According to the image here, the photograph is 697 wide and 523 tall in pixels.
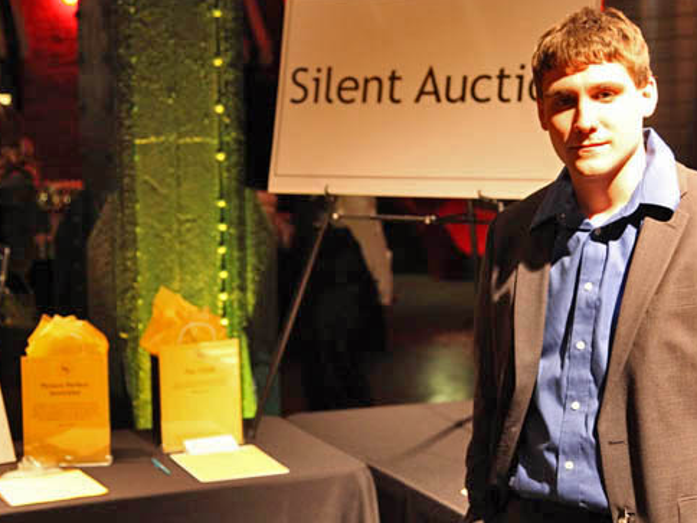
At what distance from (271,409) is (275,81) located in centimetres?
136

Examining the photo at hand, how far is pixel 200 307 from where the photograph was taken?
3164 millimetres

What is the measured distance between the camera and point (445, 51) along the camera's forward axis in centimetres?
283

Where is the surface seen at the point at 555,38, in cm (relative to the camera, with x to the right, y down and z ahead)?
(30, -33, 166)

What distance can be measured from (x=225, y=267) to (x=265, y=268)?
0.22 m

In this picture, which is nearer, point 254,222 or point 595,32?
point 595,32

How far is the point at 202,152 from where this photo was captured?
3121 mm

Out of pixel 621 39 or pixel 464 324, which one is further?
pixel 464 324

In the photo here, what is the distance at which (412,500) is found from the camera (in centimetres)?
257

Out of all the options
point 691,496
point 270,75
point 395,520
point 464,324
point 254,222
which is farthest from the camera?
point 464,324

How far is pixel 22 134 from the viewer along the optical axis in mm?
3325

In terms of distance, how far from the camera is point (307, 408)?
5.26 m

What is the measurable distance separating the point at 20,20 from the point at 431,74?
1318 millimetres

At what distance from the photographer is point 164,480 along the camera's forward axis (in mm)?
2503

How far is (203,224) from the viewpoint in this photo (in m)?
3.14

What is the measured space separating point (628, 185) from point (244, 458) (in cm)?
132

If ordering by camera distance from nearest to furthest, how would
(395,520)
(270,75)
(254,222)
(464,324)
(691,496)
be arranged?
(691,496), (395,520), (254,222), (270,75), (464,324)

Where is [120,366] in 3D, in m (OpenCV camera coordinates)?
(-0.64, 0.29, 3.17)

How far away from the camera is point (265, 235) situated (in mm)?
3360

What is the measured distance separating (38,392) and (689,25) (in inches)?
221

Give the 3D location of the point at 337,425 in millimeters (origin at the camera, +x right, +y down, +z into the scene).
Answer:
(-30, 461, 3181)

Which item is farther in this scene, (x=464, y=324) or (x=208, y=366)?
(x=464, y=324)

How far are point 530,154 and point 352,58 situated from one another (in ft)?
1.75
